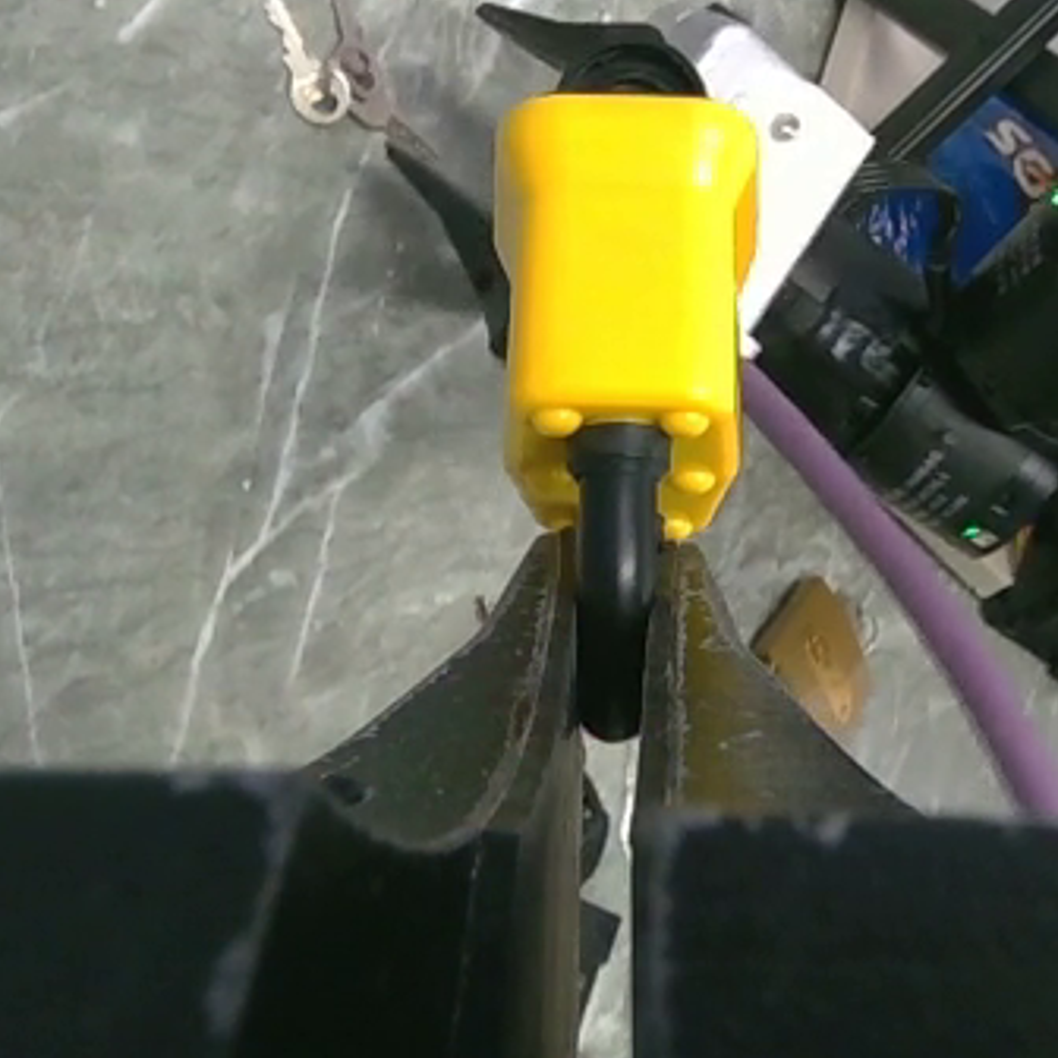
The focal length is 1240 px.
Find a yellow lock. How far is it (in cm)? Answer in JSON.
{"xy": [628, 190], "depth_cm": 12.3}
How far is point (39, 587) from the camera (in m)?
0.305
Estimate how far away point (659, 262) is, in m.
0.121
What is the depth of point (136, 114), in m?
0.334
